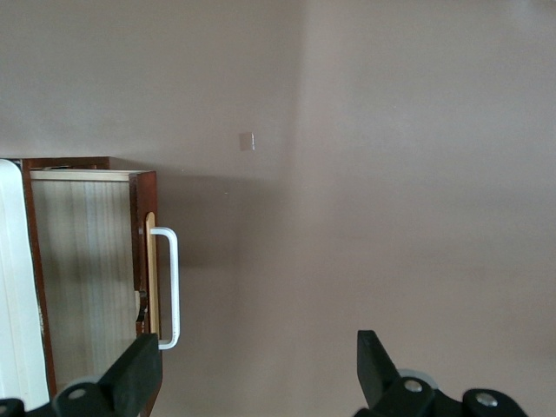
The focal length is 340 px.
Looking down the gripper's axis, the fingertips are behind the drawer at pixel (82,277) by 266 millimetres.
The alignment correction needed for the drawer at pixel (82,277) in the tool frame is 245 millimetres to the left and 76 millimetres down.
